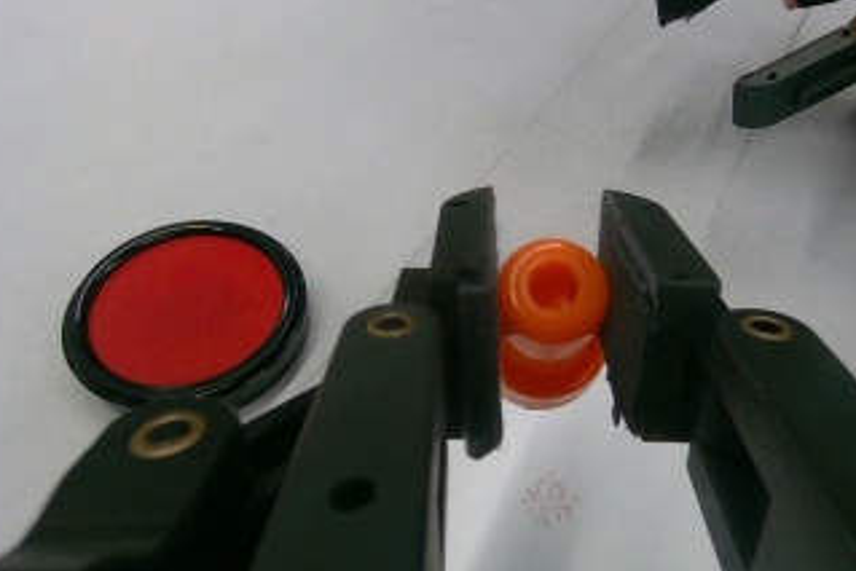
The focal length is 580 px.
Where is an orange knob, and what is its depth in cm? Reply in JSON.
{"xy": [551, 277], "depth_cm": 10.3}
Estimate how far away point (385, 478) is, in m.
0.054
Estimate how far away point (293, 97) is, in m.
0.257
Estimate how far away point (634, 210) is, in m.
0.104
